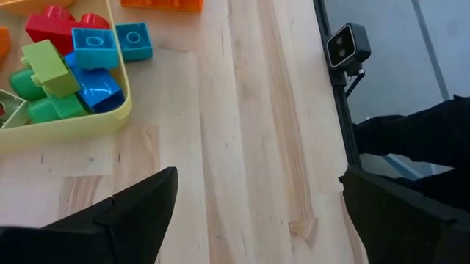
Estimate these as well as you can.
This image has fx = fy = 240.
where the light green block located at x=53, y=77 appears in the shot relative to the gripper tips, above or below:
above
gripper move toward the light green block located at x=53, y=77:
left 0.148 metres / up 0.036 metres / forward 0.084 metres
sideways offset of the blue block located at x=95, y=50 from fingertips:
left 0.130 metres
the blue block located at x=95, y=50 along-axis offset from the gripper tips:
0.114 metres
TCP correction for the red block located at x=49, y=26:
left 0.181 metres / up 0.075 metres
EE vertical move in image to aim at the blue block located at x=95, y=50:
up
